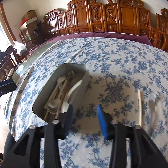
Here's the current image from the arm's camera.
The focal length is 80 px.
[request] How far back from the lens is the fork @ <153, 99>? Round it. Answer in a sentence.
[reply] The fork @ <153, 99> lies at roughly 18cm from the camera.
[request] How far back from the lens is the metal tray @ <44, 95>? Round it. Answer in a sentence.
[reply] The metal tray @ <44, 95> lies at roughly 24cm from the camera.
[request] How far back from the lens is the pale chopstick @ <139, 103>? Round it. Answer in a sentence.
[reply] The pale chopstick @ <139, 103> lies at roughly 18cm from the camera.
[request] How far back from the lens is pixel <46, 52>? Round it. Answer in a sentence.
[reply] Pixel <46, 52> lies at roughly 58cm from the camera.
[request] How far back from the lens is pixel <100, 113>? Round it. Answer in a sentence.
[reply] Pixel <100, 113> lies at roughly 10cm from the camera.
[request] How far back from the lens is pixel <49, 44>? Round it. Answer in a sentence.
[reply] Pixel <49, 44> lies at roughly 74cm from the camera.
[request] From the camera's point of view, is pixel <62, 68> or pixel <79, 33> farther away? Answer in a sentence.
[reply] Between pixel <79, 33> and pixel <62, 68>, the more distant from the lens is pixel <79, 33>.
